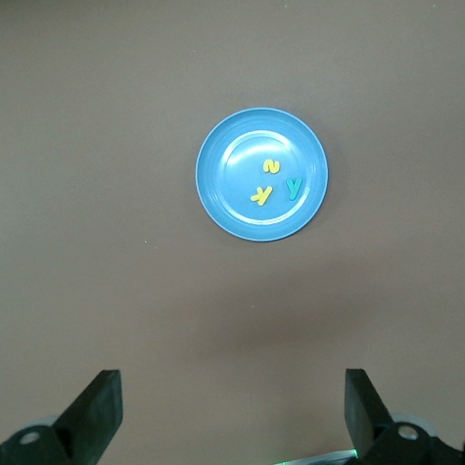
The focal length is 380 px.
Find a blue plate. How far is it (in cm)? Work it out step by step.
Pixel: (260, 175)
Endpoints: (261, 108), (261, 241)
Size in pixels = 241 - 108 = 133 px
Real size ≈ 19.8 cm
Depth = focal length * real size / size in pixels = 380 * 19.8 / 133 = 56.6 cm
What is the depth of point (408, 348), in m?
0.619
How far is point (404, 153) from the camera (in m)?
0.576
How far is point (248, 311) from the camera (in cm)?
62.2
